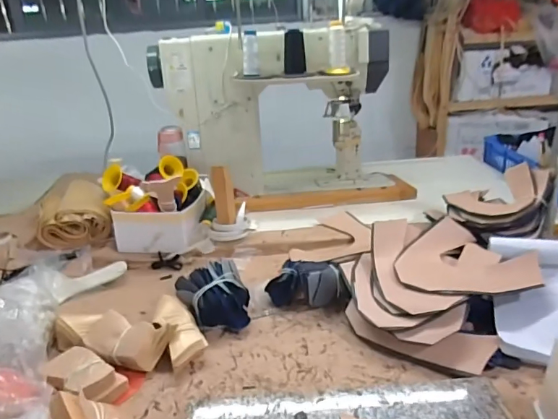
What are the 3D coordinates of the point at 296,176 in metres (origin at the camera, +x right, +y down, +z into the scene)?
(0.055, -0.102, 1.304)

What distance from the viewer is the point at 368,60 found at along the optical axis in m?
1.058

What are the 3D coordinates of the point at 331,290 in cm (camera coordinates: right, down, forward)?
(9.1, 14.0, 73.1)

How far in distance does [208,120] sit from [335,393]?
738mm

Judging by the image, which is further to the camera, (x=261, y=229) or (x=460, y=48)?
(x=460, y=48)

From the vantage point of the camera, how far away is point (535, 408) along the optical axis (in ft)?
1.734

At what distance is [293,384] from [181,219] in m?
0.429

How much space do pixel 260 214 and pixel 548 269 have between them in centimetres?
61.7

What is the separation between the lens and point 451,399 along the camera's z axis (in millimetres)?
534

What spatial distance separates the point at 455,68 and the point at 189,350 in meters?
1.987

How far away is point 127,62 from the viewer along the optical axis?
42.62 inches

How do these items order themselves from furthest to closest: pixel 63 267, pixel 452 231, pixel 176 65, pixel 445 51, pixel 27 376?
pixel 445 51, pixel 176 65, pixel 63 267, pixel 452 231, pixel 27 376

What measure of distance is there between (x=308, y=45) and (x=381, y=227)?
1.827ft

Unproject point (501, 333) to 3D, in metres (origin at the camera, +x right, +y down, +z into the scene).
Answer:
(0.330, 0.183, 0.625)

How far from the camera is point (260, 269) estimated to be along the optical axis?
86.8cm

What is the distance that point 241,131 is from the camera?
1.086 meters

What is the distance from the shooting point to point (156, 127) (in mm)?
1171

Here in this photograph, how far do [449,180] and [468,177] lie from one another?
44 millimetres

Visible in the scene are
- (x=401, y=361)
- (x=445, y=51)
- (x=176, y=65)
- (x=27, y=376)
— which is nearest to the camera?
(x=27, y=376)

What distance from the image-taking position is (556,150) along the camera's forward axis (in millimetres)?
863

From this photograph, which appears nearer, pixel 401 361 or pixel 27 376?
pixel 27 376

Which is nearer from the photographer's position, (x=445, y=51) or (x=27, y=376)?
(x=27, y=376)

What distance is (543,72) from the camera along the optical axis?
6.987ft
